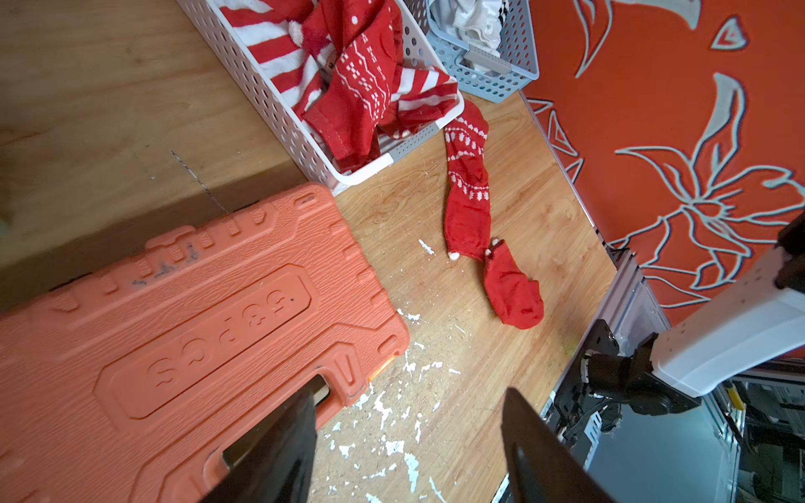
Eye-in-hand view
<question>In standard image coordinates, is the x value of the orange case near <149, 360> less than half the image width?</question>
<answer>Yes.</answer>
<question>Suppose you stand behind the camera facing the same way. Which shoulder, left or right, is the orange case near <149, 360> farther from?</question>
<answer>Right.</answer>
